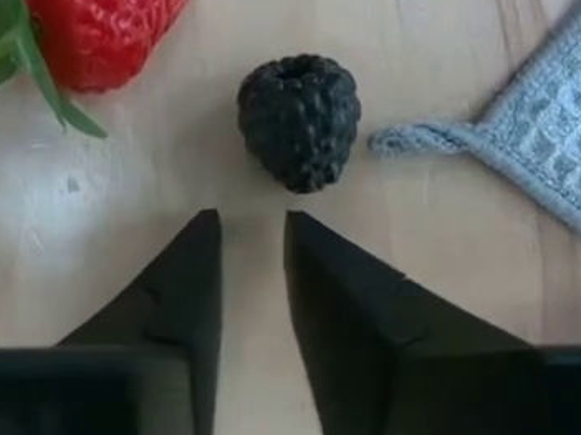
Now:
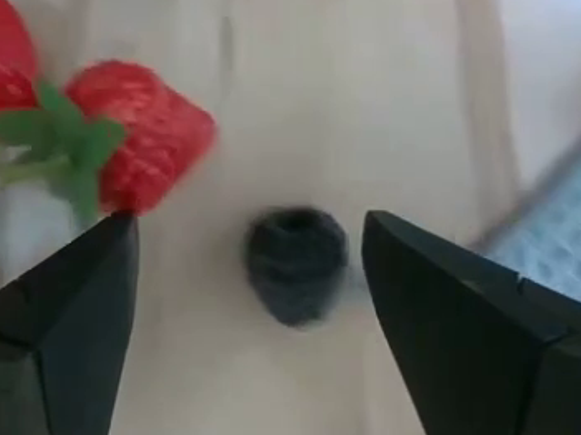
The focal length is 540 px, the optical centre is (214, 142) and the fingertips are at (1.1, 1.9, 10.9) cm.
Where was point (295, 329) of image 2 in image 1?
[307, 196]
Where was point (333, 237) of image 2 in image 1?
[340, 82]
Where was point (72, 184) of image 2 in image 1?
[32, 66]
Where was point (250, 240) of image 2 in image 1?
[241, 98]
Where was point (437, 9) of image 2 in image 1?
out of view
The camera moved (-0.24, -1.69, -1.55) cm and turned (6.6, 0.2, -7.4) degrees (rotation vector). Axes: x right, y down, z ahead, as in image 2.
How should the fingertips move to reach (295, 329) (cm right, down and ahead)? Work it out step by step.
Match in image 1: (307, 196)
Lens distortion: small
Without the rotation = (307, 196) rotated by (-6.6, -0.2, 7.4) degrees = (295, 271)
Parallax in y = 271 − 329 = -58 px
Pixels from centre = 271 − 142 = 129 px
Depth = (focal length × move down − pixels from centre × move ahead) ÷ parallax = (540 × (-1.69) − 129 × (-1.55)) ÷ (-58) = (-912.6 − (-199.95)) ÷ (-58) = -712.65 ÷ (-58) = 12.3 cm
Right of the camera = (x − centre x) × depth ÷ focal length = (295 − 214) × 12.3 ÷ 540 = 1.8 cm
Down from the camera = (y − centre y) × depth ÷ focal length = (329 − 142) × 12.3 ÷ 540 = 4.3 cm
From the fingertips = (right, down, depth) − fingertips = (1.8, 4.3, 12.3) − (1.1, 1.9, 10.9) = (0.7, 2.4, 1.4) cm
Between the fingers? no
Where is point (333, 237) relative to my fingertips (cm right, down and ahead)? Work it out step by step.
Match in image 1: (340, 82)
Lens distortion: small
Without the rotation = (340, 82) rotated by (-6.6, -0.2, 7.4) degrees = (340, 161)
Parallax in y = 161 − 237 = -76 px
Pixels from centre = 161 − 142 = 19 px
Depth = (focal length × move down − pixels from centre × move ahead) ÷ parallax = (540 × (-1.69) − 19 × (-1.55)) ÷ (-76) = (-912.6 − (-29.45)) ÷ (-76) = -883.15 ÷ (-76) = 11.6 cm
Right of the camera = (x − centre x) × depth ÷ focal length = (333 − 214) × 11.6 ÷ 540 = 2.6 cm
Down from the camera = (y − centre y) × depth ÷ focal length = (237 − 142) × 11.6 ÷ 540 = 2.0 cm
From the fingertips = (right, down, depth) − fingertips = (2.6, 2.0, 11.6) − (1.1, 1.9, 10.9) = (1.5, 0.1, 0.7) cm
Between the fingers? maybe
